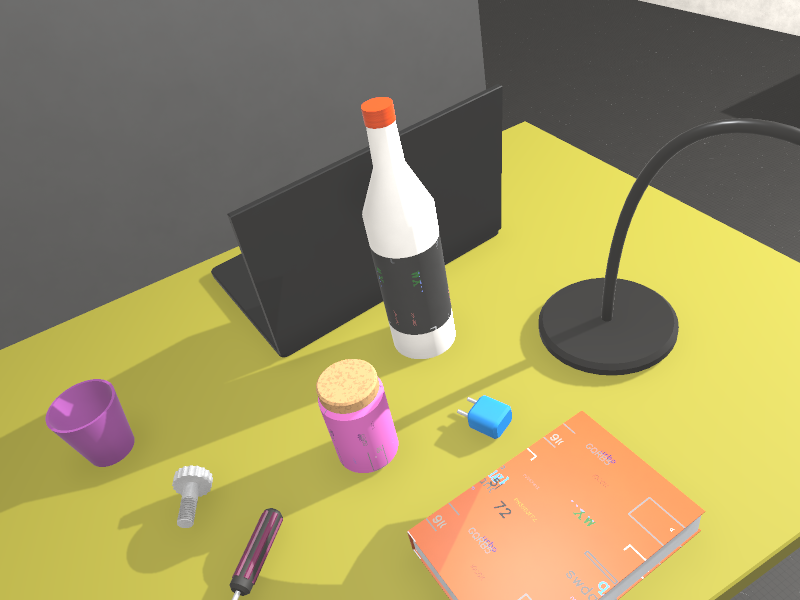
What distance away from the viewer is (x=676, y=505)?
0.558m

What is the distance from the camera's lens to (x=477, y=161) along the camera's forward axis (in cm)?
82.5

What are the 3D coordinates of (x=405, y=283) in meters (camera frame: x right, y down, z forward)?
(0.006, -0.017, 0.706)

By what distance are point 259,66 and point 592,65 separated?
2.806m

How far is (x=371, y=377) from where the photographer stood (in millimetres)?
621

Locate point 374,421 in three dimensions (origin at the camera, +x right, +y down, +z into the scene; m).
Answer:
(-0.024, 0.114, 0.626)

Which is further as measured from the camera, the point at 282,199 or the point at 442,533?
the point at 282,199

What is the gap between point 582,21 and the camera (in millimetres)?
3907

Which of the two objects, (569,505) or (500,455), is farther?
(500,455)

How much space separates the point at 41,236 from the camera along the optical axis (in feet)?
3.338

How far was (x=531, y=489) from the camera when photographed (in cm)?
59.2

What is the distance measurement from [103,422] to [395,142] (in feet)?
1.373

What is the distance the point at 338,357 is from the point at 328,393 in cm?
19.2

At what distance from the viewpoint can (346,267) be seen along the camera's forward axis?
794 millimetres

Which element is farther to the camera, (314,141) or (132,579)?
(314,141)

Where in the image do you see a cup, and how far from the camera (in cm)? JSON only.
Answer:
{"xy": [98, 435], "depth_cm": 70.1}

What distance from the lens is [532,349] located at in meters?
0.762

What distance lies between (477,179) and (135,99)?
1.727ft

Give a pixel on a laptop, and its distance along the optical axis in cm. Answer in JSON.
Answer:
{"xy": [327, 235], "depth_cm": 74.7}
